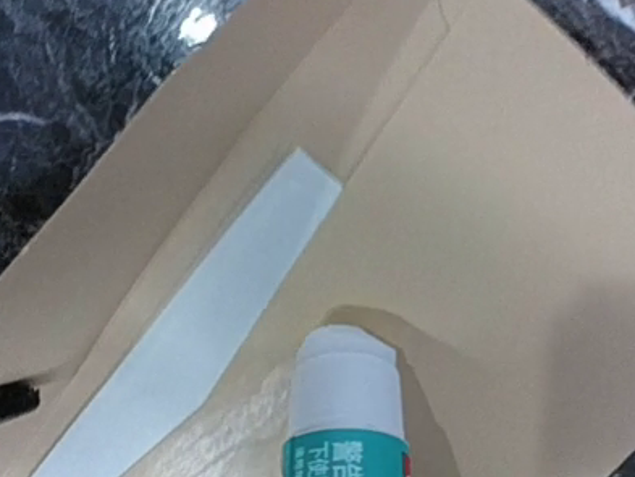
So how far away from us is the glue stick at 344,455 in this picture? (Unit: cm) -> 8.4 cm
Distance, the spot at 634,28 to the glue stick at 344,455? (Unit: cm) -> 10.3 cm
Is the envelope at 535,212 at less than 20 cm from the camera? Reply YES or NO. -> YES
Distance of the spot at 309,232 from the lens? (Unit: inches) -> 4.4 in
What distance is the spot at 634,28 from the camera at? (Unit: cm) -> 9.9 cm
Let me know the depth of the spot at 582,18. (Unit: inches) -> 4.0 in
